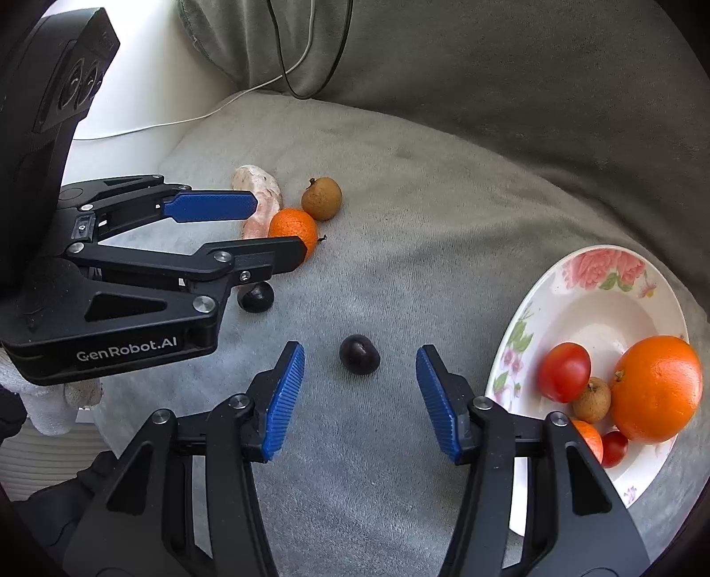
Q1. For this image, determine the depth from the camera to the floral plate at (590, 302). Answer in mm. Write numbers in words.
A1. One hundred eighteen millimetres

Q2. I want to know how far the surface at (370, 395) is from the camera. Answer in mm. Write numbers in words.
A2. One hundred forty-seven millimetres

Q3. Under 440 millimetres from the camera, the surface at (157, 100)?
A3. Yep

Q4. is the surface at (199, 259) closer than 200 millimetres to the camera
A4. Yep

